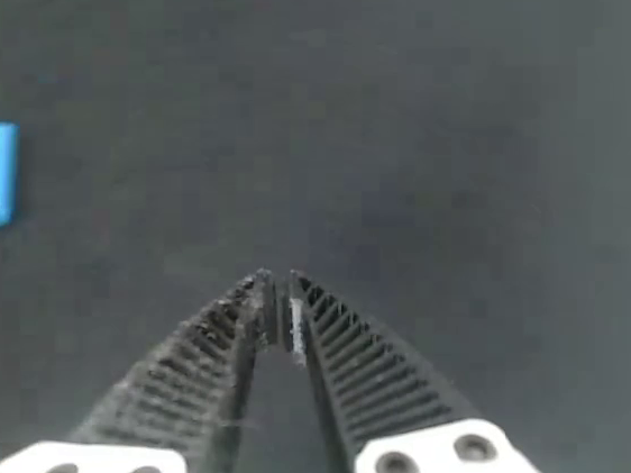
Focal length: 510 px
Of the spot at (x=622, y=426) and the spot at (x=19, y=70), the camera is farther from the spot at (x=622, y=426).
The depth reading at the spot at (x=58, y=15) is nineteen centimetres.
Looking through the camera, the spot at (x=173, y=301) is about twenty-one centimetres away.
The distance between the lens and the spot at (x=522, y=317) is twenty-seven centimetres.
